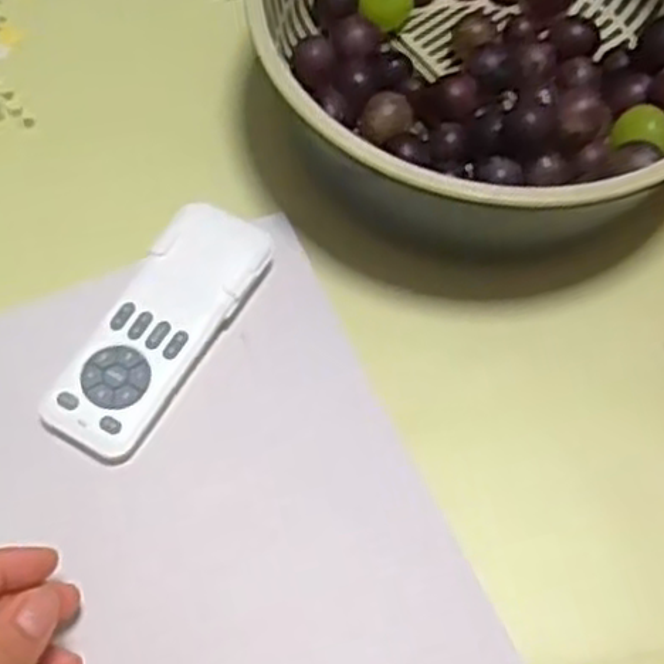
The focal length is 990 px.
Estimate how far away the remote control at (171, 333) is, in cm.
43.4
